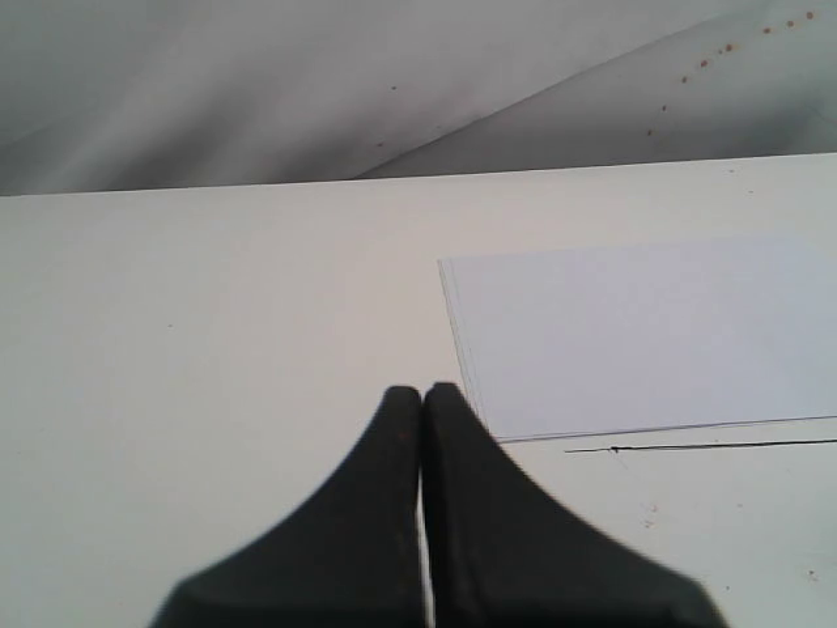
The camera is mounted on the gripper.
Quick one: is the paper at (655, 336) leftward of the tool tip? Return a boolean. false
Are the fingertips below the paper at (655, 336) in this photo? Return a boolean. True.
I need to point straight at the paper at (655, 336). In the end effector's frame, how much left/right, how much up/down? It's 16.3 centimeters to the right and 11.8 centimeters down in the gripper's frame.
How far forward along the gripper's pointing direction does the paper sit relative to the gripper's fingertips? 30.3 centimeters or so.
